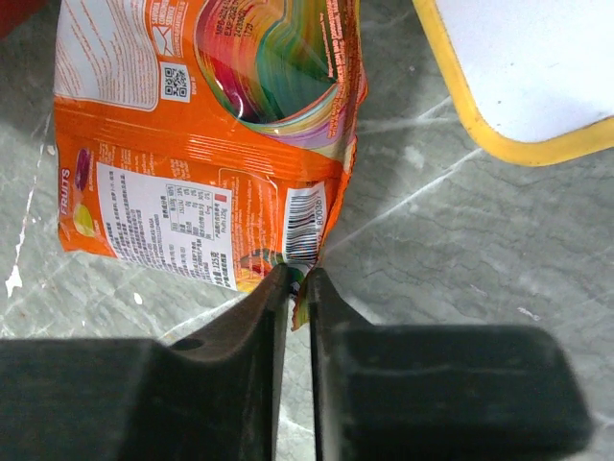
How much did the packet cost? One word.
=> Unknown
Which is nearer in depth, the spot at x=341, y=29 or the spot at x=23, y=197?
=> The spot at x=341, y=29.
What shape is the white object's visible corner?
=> Rounded
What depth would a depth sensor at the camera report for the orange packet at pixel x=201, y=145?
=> Roughly 5.1 in.
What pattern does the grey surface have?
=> It has pale, marble-like streaks running across it.
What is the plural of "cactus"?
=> Cacti or cactuses
